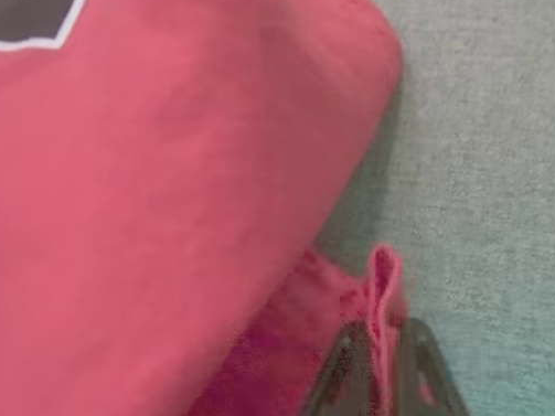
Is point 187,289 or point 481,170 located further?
point 481,170

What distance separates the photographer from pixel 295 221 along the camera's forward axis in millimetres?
113

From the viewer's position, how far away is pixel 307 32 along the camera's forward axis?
14.4 centimetres

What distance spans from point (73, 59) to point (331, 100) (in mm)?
56

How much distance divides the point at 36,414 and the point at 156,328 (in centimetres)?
2.5

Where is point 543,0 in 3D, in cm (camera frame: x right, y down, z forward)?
(8.5, -6.7, 17.4)

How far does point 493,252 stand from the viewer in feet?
0.41

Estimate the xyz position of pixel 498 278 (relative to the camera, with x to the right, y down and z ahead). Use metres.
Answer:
(0.051, 0.016, 0.120)

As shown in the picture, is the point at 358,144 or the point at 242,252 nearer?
the point at 242,252

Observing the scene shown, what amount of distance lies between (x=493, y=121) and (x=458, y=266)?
1.85 inches

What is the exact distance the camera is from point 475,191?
0.443 ft

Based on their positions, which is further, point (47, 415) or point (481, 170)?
point (481, 170)

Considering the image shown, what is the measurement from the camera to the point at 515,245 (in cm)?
12.3

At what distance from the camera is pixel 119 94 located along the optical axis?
117 millimetres

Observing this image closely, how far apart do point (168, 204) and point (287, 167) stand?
26mm

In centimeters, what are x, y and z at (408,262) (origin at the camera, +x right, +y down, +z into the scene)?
(3.1, 1.3, 12.8)

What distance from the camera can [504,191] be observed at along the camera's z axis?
5.23 inches

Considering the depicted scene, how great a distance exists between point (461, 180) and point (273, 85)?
0.175 ft

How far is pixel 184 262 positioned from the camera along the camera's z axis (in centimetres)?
10.0

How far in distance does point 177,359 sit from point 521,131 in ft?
0.35

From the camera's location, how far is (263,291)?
0.333 ft
